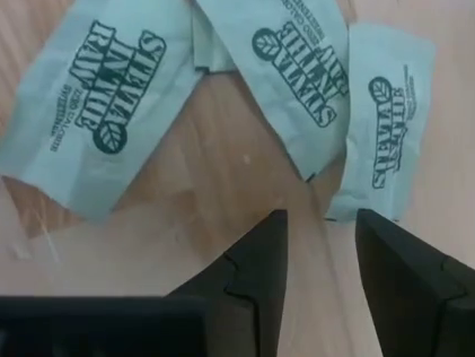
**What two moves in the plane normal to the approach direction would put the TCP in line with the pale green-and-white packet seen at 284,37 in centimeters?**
Left 1.1 cm and up 5.1 cm

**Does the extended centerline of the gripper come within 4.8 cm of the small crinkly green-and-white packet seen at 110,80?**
No

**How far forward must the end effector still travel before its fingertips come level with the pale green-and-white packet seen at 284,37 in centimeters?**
1.6 cm

